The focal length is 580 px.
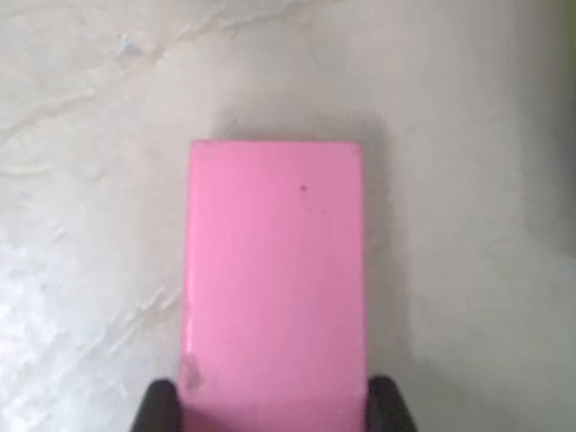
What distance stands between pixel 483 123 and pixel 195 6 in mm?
60

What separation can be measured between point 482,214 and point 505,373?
0.03m

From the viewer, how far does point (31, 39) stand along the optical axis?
0.368 ft

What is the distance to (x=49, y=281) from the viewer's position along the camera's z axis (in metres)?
0.11

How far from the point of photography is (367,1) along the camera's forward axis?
111 mm

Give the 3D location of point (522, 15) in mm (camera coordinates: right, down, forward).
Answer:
(46, -37, 110)

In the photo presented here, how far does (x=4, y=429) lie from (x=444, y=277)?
0.08m

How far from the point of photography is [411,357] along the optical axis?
4.23 inches

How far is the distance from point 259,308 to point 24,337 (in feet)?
0.14

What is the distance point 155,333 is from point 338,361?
0.108 feet

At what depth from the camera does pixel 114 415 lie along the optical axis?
0.11 metres

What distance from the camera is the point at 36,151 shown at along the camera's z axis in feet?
0.36

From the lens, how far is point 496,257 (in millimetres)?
108

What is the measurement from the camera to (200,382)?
0.329ft

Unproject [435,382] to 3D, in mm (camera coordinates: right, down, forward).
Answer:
(25, 25, 107)

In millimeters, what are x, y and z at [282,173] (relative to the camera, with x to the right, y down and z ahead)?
(-1, -8, 105)

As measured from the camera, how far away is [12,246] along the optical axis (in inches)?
4.36

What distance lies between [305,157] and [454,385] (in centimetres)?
4.4
